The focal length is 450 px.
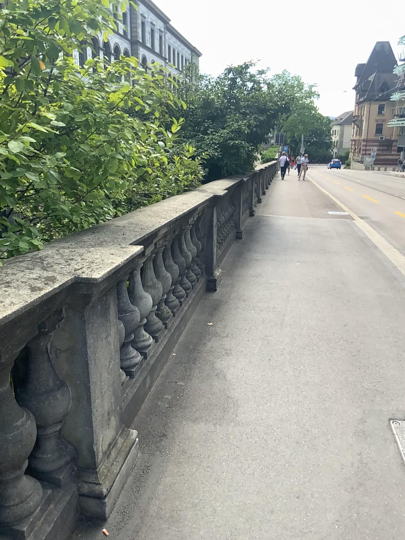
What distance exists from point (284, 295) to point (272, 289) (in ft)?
0.68

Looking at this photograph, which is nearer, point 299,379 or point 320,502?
point 320,502

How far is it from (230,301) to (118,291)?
7.84 ft

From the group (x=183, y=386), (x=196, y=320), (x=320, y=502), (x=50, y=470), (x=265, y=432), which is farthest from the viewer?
(x=196, y=320)

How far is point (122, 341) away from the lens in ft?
7.27

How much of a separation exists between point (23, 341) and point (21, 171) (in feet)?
2.56

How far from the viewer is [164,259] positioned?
3.28 meters

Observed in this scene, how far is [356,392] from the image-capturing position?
9.31 feet

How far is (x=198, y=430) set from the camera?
2393 millimetres

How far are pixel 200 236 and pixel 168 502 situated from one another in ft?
9.48

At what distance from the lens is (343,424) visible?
250 centimetres

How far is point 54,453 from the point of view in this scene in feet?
5.53

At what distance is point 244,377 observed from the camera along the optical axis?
9.68ft

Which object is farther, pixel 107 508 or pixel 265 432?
pixel 265 432

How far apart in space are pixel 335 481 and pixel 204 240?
9.60ft

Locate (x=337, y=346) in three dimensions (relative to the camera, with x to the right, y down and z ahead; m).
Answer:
(1.05, 0.63, 3.48)

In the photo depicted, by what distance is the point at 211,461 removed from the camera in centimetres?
215

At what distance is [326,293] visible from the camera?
4609 millimetres

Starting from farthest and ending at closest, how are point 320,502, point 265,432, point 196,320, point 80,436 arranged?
point 196,320 → point 265,432 → point 320,502 → point 80,436

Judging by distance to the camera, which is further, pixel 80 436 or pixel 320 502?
pixel 320 502

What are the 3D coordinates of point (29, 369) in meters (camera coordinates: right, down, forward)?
(-0.62, 0.38, 1.63)

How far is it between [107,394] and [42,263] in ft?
2.24

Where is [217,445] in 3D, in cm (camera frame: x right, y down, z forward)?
(8, 92, 228)
